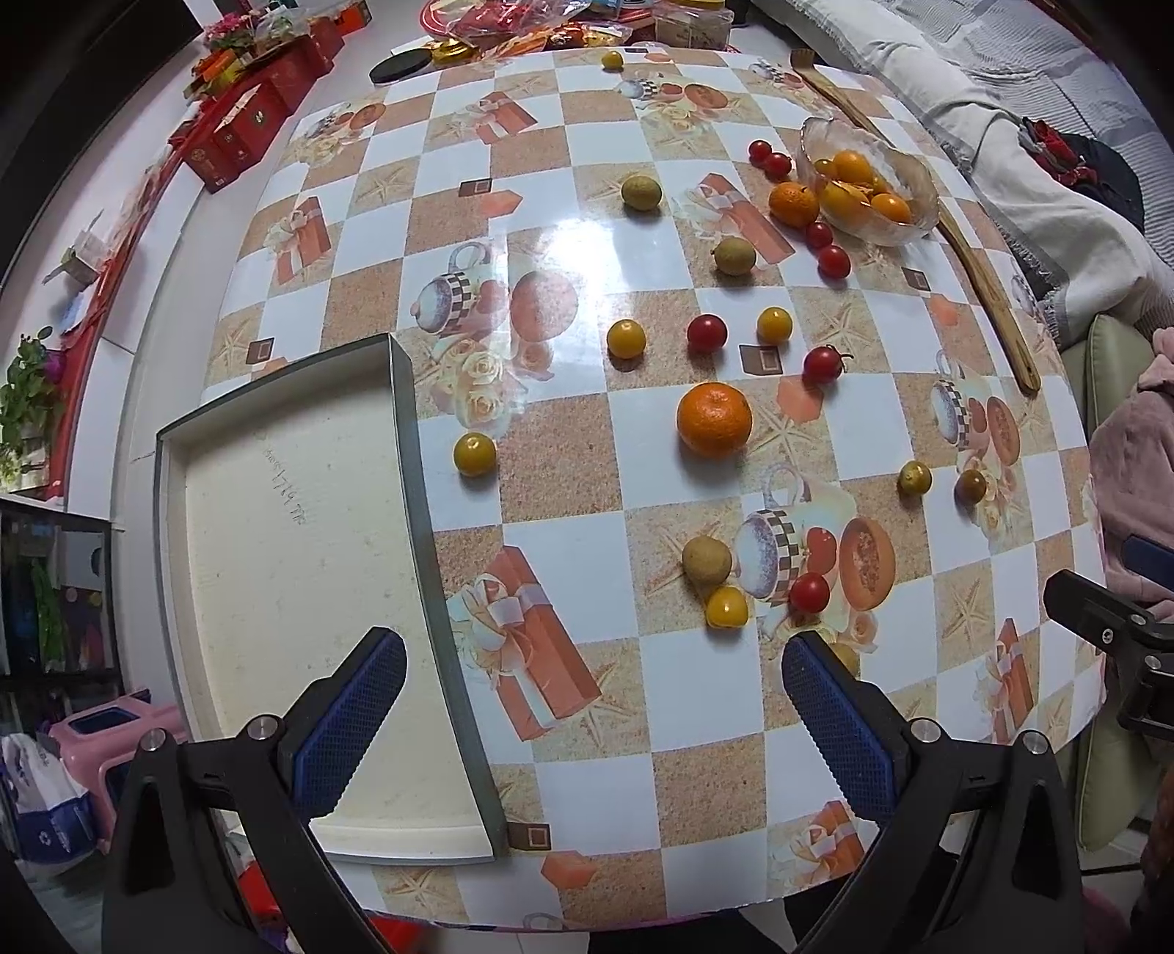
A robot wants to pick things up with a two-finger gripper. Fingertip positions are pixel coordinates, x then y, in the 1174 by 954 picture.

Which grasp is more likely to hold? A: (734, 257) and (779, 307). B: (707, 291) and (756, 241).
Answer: B

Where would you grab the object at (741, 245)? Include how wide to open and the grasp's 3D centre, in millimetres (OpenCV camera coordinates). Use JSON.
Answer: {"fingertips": [[695, 250], [766, 279]], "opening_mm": 50, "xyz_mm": [89, -152, 253]}

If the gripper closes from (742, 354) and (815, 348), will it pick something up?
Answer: No

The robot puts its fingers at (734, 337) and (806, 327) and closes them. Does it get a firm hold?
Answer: Yes

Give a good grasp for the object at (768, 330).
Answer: [[743, 341], [795, 316]]

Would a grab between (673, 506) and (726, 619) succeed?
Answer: No

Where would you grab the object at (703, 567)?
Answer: [[683, 599], [709, 524]]

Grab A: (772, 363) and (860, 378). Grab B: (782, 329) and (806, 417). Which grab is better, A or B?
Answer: A

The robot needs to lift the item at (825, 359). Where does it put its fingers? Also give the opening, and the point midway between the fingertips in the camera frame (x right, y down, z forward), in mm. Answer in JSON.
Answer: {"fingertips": [[774, 375], [856, 363]], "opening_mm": 62, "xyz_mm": [136, -79, 240]}

